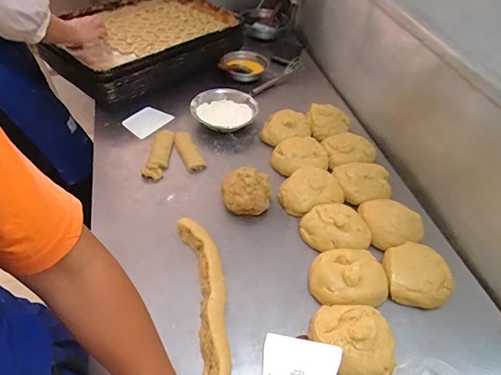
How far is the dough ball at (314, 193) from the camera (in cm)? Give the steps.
Edges: (278, 200), (336, 180)
Actual size ≈ 14.9 cm
Apparent size = √((336 - 278)² + (200 - 180)²) = 61 px
Focal length ≈ 350 px
Distance from the camera = focal length · actual size / apparent size = 350 · 14.9 / 61 = 85.5 cm
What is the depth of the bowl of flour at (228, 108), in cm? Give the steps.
Edges: (190, 110), (258, 110)
Actual size ≈ 19.9 cm
Apparent size = 258 - 190 = 68 px
Distance from the camera = focal length · actual size / apparent size = 350 · 19.9 / 68 = 102.4 cm
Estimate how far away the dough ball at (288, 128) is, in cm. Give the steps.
Edges: (259, 135), (308, 119)
Actual size ≈ 14.8 cm
Apparent size = √((308 - 259)² + (135 - 119)²) = 52 px
Distance from the camera = focal length · actual size / apparent size = 350 · 14.8 / 52 = 99.6 cm
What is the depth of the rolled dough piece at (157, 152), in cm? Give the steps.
Edges: (169, 130), (149, 179)
Actual size ≈ 14.1 cm
Apparent size = √((169 - 149)² + (179 - 130)²) = 53 px
Distance from the camera = focal length · actual size / apparent size = 350 · 14.1 / 53 = 93.1 cm
